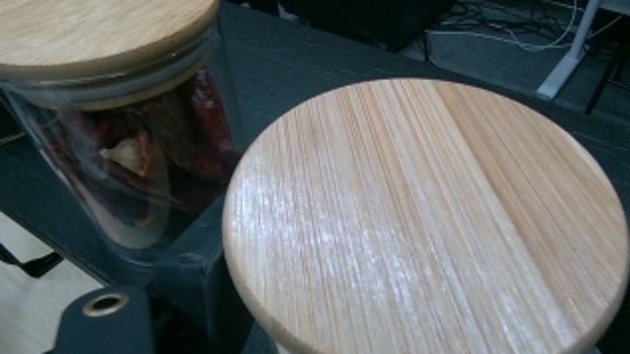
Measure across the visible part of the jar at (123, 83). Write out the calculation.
True size ≈ 6.7 cm
Opposite edges: (41, 148), (218, 10)
Size in pixels = √((218 - 41)² + (148 - 10)²) = 224 px
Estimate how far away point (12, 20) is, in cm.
11.3
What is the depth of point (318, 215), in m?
0.066
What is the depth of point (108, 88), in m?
0.109
